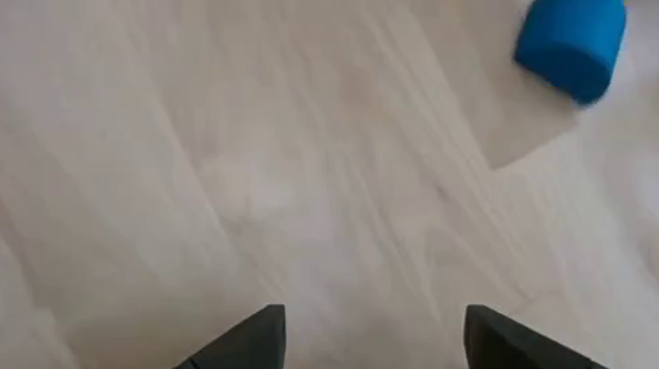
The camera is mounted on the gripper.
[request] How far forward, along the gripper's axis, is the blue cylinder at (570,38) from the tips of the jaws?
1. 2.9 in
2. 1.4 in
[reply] 1
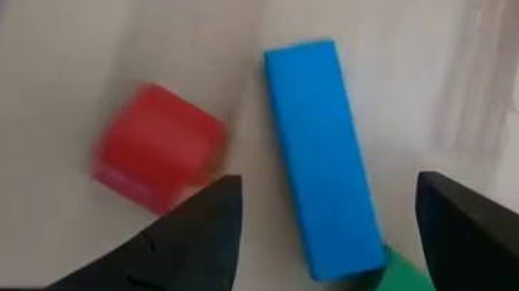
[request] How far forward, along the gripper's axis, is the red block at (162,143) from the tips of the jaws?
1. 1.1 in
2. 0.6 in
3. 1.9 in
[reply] 1
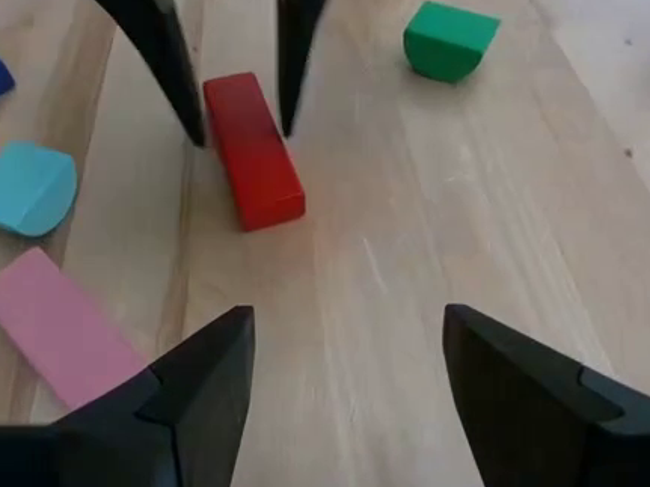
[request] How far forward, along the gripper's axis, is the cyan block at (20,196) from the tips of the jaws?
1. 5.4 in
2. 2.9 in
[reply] 2
